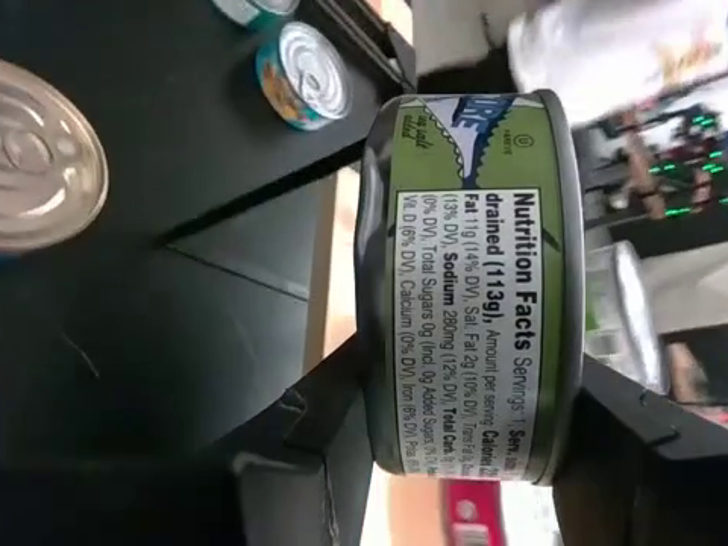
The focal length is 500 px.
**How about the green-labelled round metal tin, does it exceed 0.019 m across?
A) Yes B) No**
A

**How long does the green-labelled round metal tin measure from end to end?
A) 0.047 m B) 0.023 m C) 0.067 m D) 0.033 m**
C

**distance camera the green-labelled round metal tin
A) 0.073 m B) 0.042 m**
A

